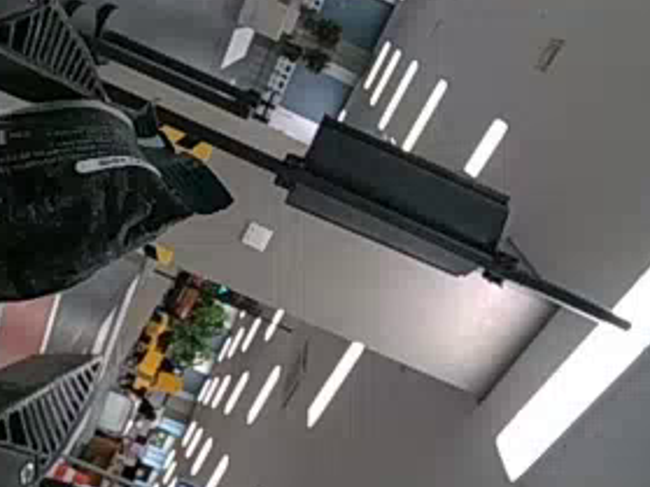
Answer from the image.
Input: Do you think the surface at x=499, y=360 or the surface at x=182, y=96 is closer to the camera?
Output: surface at x=182, y=96
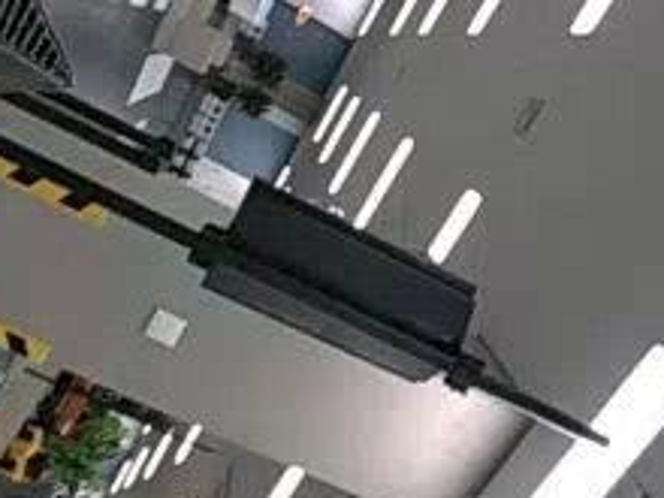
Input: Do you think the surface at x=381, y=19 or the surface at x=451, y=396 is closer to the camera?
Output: surface at x=451, y=396
